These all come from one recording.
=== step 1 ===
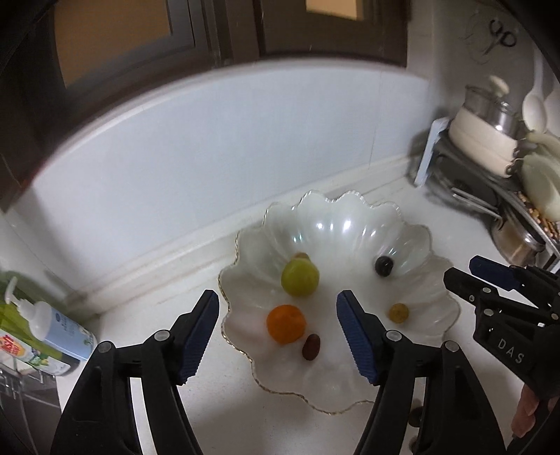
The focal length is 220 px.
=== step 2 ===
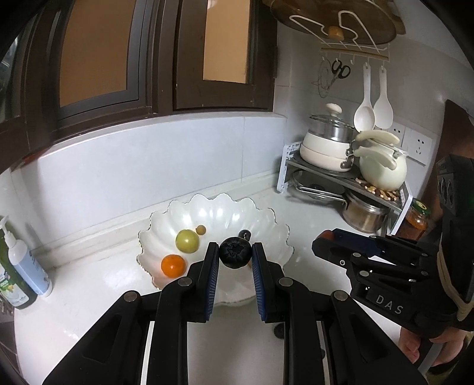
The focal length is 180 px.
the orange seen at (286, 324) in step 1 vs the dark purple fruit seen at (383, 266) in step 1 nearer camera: The orange
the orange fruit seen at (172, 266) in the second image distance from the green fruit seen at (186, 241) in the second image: 6.1 cm
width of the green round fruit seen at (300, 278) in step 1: 4.7 cm
